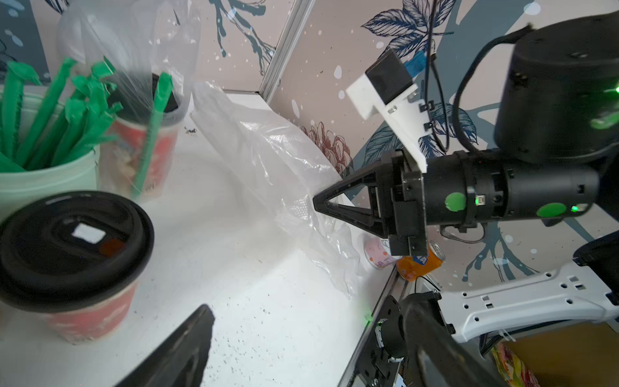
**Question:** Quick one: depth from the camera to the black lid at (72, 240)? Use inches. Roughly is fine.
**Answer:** 6

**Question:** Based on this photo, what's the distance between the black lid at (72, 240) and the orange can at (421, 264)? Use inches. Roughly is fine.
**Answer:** 25

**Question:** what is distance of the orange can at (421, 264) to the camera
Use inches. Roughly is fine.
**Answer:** 22

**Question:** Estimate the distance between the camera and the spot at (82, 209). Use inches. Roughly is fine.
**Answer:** 7

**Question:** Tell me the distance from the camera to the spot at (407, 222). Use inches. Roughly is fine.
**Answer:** 7

